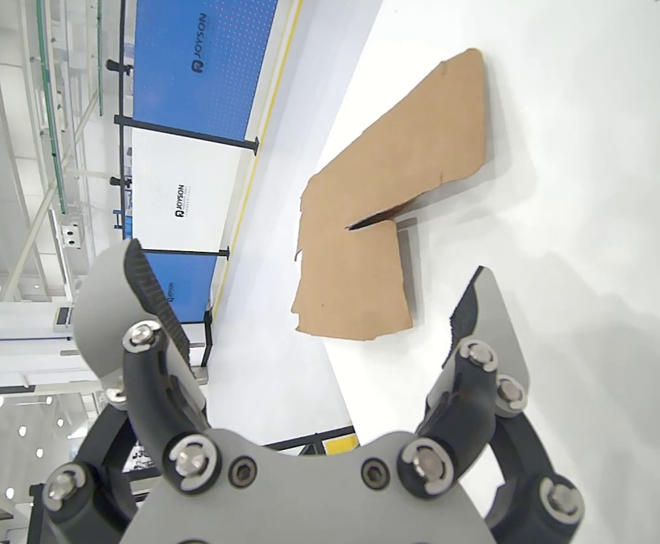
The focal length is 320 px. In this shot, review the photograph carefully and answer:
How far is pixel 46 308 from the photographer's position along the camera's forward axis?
2.84 m

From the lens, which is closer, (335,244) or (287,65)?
(335,244)

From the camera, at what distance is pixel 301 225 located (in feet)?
1.03

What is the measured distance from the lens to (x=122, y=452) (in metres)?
0.08

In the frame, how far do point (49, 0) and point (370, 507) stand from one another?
215.41 inches

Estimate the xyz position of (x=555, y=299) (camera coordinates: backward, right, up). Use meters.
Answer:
(-0.129, 0.090, -0.011)

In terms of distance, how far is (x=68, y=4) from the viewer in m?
3.06

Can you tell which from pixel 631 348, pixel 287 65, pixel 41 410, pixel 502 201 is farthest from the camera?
pixel 41 410

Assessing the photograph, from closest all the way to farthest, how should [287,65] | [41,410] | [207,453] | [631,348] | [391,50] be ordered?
1. [207,453]
2. [631,348]
3. [391,50]
4. [287,65]
5. [41,410]

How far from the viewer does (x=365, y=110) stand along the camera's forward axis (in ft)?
0.79

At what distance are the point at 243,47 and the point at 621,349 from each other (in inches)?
101.11

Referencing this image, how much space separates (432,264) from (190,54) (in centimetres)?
251.1

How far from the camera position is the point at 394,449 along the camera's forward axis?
0.07m

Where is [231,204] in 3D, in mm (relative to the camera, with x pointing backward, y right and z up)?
(-2949, -949, 648)

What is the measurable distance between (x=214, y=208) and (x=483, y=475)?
10.180 ft

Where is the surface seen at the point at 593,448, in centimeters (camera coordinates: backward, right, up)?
(-11.5, 9.6, -6.4)

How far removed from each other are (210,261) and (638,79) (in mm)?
3569

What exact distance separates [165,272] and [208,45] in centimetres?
224.5

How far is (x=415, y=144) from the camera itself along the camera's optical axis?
0.18 metres

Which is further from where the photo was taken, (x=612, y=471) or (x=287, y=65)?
(x=287, y=65)

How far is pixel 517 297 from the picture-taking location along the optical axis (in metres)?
0.14

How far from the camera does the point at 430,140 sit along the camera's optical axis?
171 millimetres

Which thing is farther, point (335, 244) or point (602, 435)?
point (335, 244)
